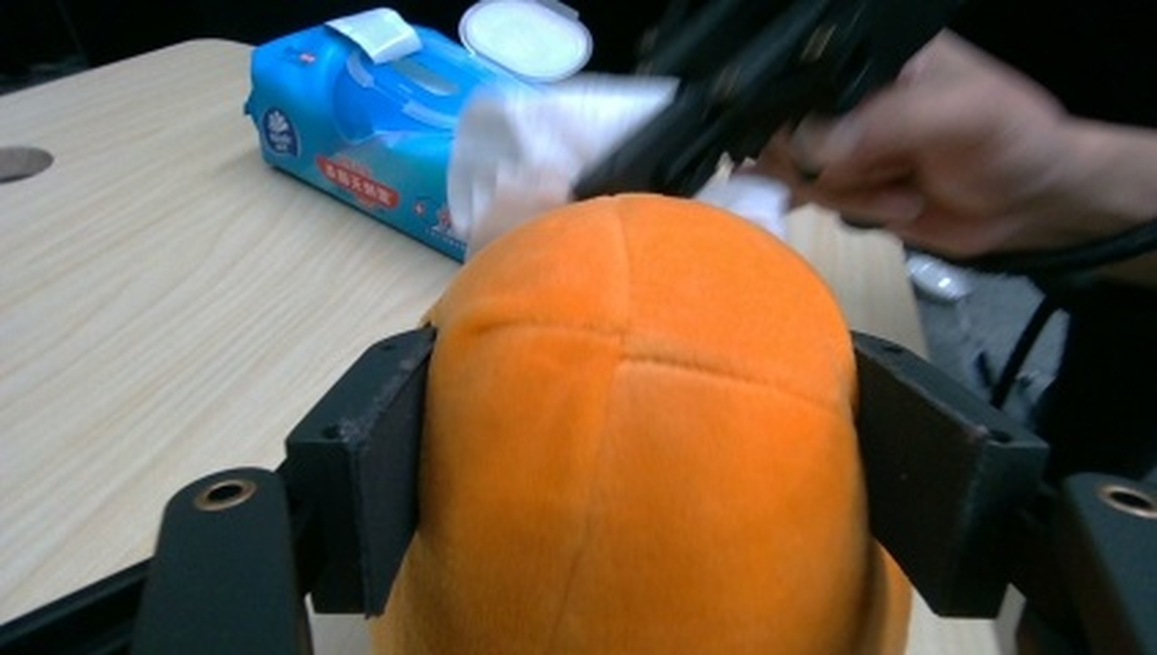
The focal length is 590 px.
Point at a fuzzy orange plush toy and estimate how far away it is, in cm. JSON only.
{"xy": [645, 506], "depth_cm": 7.2}
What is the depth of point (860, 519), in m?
0.08
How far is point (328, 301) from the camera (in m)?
0.28
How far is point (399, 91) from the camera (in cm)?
31.1
